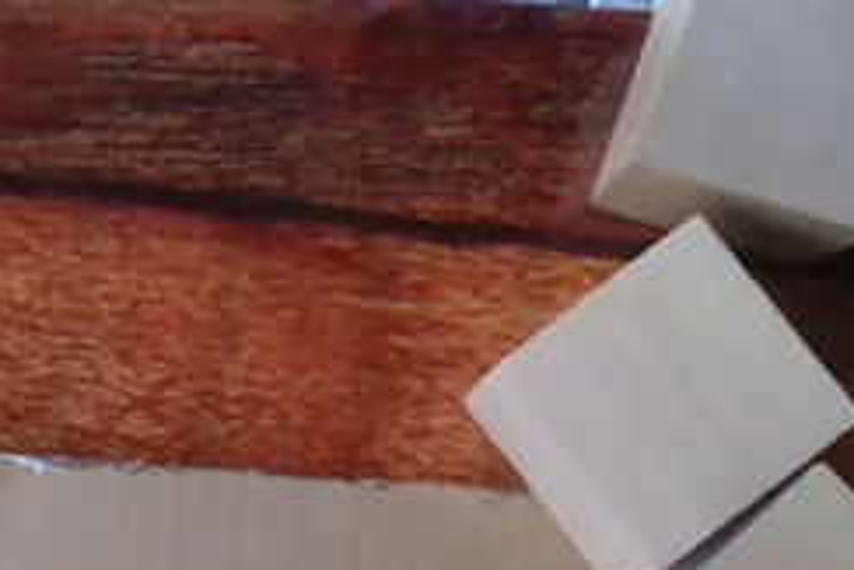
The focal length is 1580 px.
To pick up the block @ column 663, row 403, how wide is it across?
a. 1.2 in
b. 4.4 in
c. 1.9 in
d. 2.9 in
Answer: d
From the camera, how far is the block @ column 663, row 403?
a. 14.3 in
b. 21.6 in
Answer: a
